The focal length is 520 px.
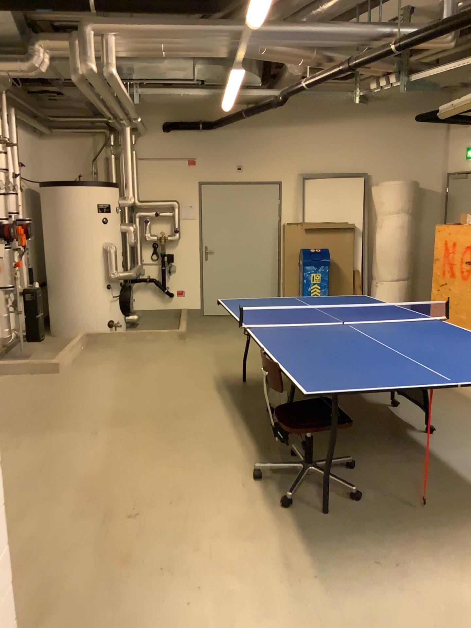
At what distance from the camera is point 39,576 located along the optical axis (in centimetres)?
227

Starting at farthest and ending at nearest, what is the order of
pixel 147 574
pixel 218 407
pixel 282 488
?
1. pixel 218 407
2. pixel 282 488
3. pixel 147 574

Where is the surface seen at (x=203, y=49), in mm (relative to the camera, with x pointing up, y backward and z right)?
(2272, -4609, -272)

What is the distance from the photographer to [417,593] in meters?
2.16

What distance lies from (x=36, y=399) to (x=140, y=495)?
1.85 metres

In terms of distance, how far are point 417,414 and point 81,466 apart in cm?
242

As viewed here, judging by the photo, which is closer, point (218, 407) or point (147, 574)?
point (147, 574)

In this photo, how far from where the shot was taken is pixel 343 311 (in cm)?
384

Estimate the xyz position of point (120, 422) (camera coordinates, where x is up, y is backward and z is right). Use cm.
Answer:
(-86, -391, -85)

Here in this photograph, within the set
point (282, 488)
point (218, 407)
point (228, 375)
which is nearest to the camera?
point (282, 488)

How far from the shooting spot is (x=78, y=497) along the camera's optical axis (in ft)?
9.41

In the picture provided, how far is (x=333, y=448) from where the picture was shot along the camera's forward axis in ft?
11.4

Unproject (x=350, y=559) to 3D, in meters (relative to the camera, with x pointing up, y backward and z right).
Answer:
(-1.14, -2.37, 0.53)

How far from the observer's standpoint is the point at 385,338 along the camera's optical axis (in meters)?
3.33

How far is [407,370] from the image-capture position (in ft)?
8.84

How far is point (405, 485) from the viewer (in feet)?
9.83

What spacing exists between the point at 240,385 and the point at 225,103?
8.67ft

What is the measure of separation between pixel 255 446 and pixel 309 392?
3.93ft

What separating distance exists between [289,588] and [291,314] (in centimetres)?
195

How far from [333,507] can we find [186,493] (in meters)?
0.81

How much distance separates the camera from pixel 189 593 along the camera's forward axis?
2.16 m

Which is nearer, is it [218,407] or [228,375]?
[218,407]
